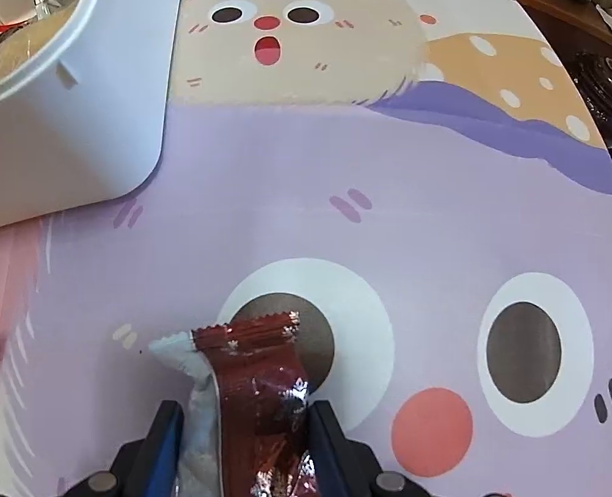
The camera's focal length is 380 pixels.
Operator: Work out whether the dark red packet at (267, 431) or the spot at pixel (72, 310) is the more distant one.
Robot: the spot at pixel (72, 310)
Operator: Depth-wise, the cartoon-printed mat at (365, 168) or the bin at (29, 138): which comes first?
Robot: the bin
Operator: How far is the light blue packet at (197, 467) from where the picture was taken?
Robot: about 3.6 inches
